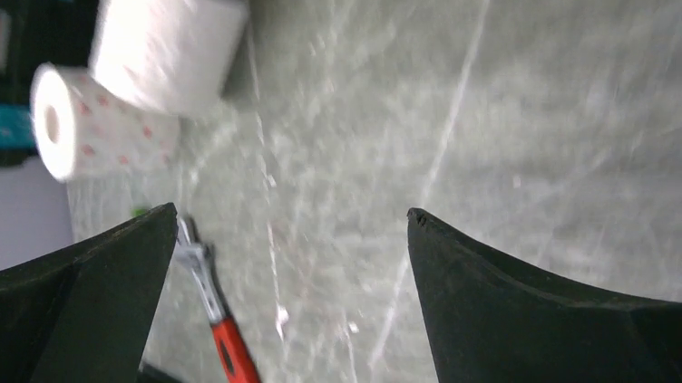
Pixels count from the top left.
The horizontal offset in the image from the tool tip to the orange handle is 0.064 metres left.
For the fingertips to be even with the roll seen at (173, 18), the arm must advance 0.187 metres.
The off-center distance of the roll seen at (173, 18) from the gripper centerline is 0.092 metres left.
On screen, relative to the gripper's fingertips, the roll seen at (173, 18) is higher.
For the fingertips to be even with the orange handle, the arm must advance 0.028 metres.
